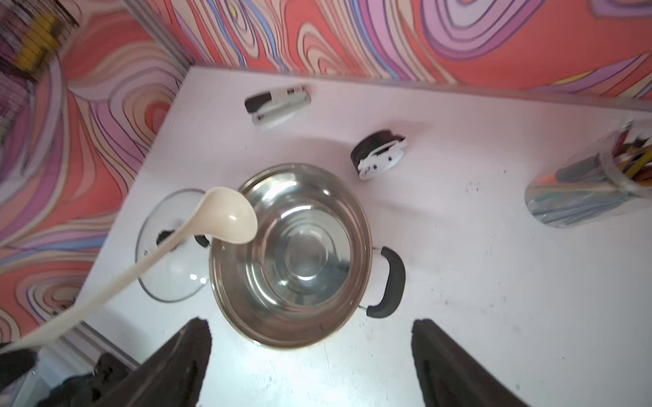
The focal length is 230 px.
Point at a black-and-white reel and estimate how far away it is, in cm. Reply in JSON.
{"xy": [377, 153], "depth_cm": 37.7}
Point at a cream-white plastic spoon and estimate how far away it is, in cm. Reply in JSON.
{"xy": [222, 218], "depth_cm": 31.8}
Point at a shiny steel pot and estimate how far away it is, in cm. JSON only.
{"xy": [290, 280], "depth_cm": 45.6}
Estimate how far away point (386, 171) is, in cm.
46.1
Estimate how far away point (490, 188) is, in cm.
40.5
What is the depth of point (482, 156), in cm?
42.4
